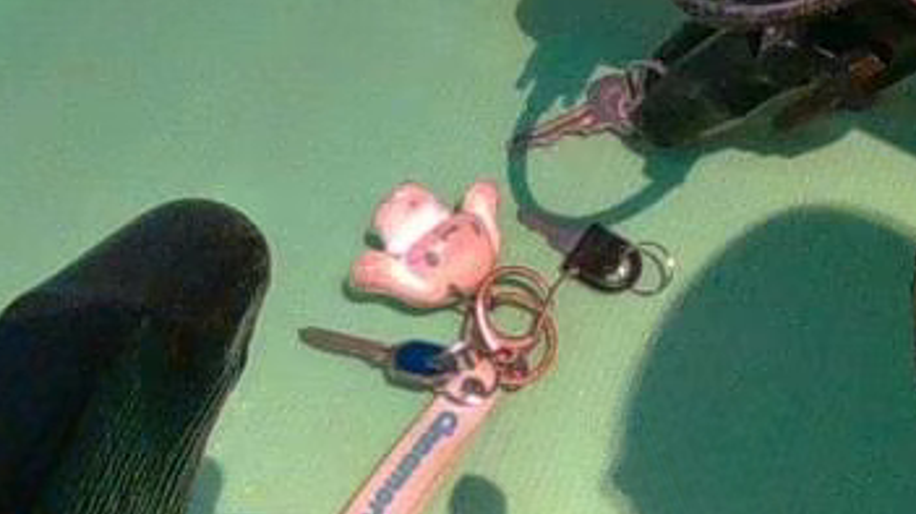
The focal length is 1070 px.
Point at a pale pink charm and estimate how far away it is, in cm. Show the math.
Pixel: (437, 254)
Endpoints: (422, 188), (427, 305)
Apparent span = √((427 - 422)² + (305 - 188)²) = 117 px
Physical span ≈ 3.3 cm
Depth = focal length · physical span / apparent span = 1070 · 3.3 / 117 = 30.2 cm
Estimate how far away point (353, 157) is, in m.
0.33
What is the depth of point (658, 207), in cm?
32.8
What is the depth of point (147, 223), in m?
0.10
